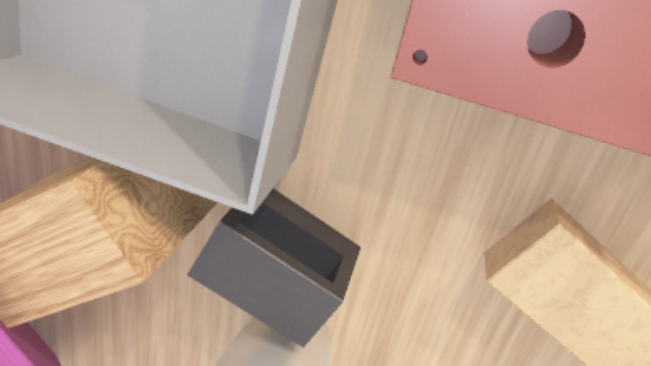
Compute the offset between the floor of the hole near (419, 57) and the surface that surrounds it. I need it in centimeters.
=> 0.8
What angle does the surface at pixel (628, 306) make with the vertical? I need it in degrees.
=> 90
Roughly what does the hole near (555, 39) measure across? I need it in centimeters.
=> 1.7
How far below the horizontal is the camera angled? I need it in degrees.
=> 62
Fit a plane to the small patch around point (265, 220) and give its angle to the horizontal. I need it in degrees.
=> 0
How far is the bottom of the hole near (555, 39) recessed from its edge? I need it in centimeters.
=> 2.4
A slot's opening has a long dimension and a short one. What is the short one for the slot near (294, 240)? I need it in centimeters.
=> 2.3
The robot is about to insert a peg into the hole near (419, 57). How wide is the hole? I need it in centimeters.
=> 0.5
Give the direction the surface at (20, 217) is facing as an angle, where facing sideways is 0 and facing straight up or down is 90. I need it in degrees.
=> 90
